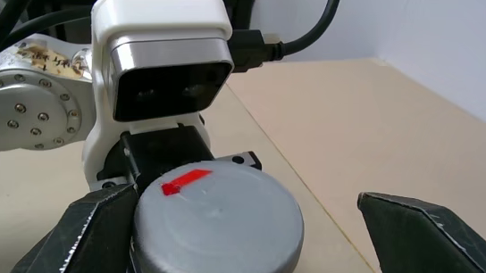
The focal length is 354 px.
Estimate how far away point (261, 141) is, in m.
0.467
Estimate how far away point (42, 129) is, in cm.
19.6
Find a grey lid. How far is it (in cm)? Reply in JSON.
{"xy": [220, 229], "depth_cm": 9.1}
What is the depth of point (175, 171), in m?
0.110
